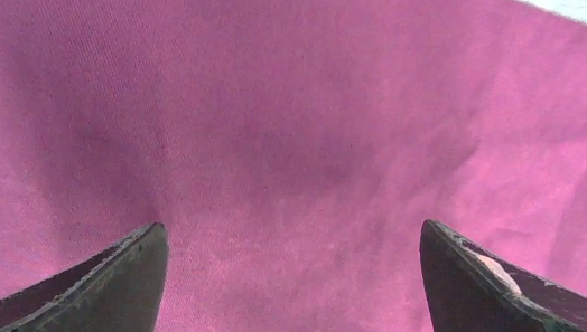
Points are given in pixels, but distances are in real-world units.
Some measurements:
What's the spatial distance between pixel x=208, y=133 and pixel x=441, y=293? 83 millimeters
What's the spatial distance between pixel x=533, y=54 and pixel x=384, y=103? 60 millimeters
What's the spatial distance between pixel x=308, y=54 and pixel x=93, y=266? 89 millimeters
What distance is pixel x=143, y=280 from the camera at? 125 millimeters
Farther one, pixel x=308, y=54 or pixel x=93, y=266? Pixel x=308, y=54
